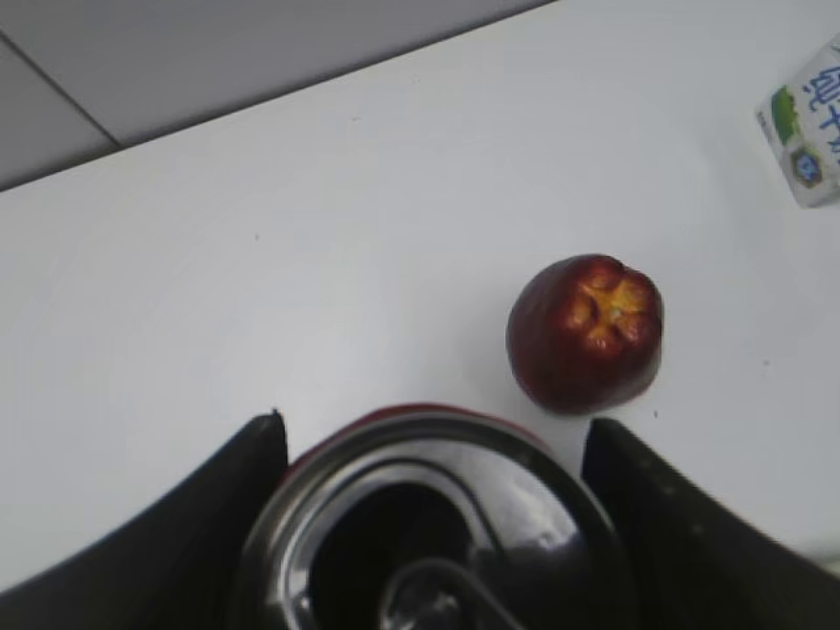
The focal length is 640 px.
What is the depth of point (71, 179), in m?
0.355
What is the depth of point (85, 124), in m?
0.345
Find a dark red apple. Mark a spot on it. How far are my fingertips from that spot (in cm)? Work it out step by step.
Where the fingertips would meet: pixel (435, 470), depth ≈ 12.0 cm
Dark red apple: pixel (584, 324), depth ≈ 26.1 cm
Ahead = object depth − fingertip depth = 26.1 − 12.0 = 14.1 cm
Right of the fingertips ≈ 6.3 cm
Down from the fingertips ≈ -2.1 cm
Straight-line distance = √(ahead² + right² + down²) = √(14.1² + 6.3² + (-2.1)²) = 15.6 cm
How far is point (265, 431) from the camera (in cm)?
11.0
